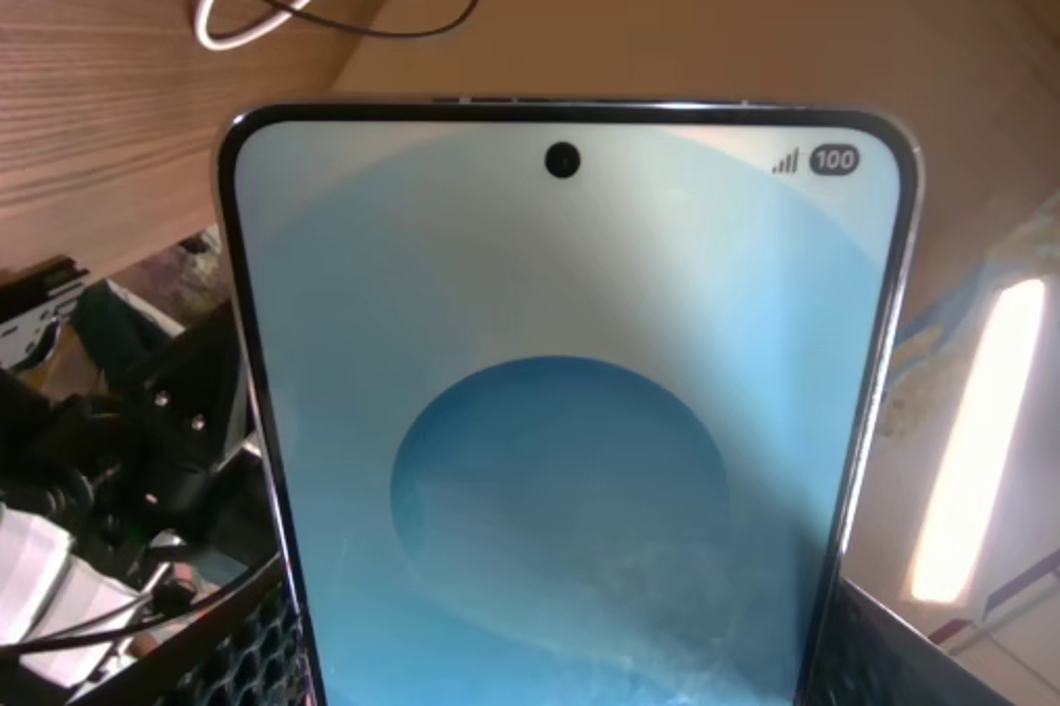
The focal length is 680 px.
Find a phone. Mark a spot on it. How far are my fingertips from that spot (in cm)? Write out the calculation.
Where the fingertips would meet: pixel (553, 605), depth: about 9.5 cm
Phone: pixel (566, 289), depth: about 7.6 cm
Ahead = object depth - fingertip depth = 7.6 - 9.5 = -1.9 cm
Right of the fingertips: about 0.2 cm
Down from the fingertips: about -4.2 cm
Total distance = sqrt(ahead^2 + right^2 + down^2) = sqrt((-1.9)^2 + 0.2^2 + (-4.2)^2) = 4.6 cm
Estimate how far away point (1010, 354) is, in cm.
214.4
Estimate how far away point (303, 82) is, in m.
0.75
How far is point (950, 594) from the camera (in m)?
2.08
